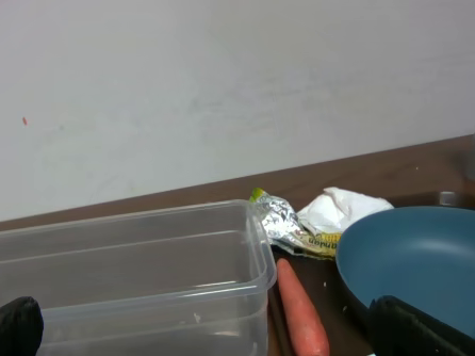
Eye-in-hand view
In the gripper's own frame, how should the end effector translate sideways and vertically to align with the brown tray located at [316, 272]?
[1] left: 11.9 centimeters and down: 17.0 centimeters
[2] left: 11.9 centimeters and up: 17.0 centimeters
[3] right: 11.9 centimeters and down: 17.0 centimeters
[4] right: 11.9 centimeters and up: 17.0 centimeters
[3] right: 11.9 centimeters and down: 17.0 centimeters
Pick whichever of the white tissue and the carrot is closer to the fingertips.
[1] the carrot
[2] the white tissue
[1] the carrot
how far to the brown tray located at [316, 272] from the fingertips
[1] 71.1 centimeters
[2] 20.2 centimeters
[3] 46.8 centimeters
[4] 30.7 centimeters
[4] 30.7 centimeters
